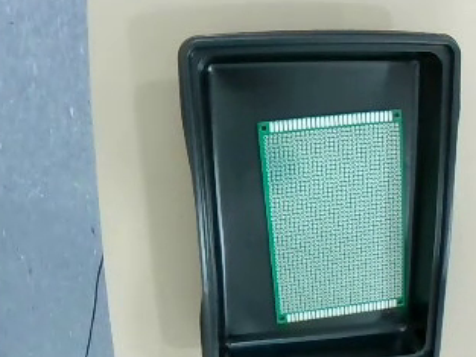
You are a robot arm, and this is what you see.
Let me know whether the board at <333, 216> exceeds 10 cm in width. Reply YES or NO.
NO

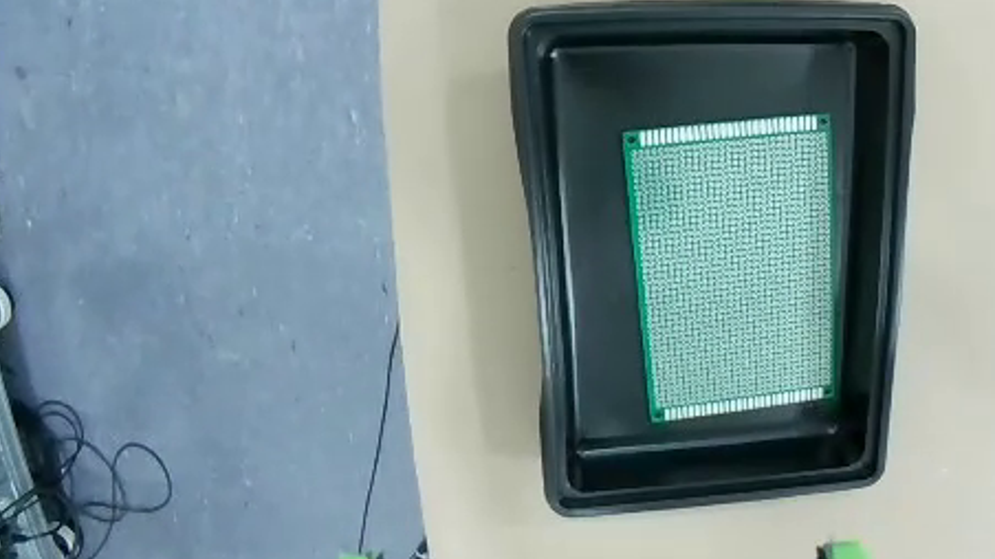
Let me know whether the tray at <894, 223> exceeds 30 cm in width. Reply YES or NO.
NO

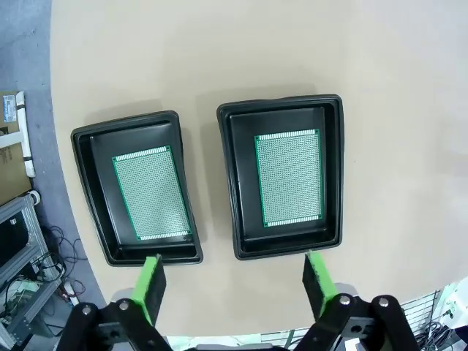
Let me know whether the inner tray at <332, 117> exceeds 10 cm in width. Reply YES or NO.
YES

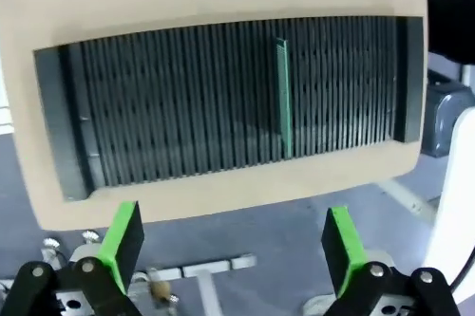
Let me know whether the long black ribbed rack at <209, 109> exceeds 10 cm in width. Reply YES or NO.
YES

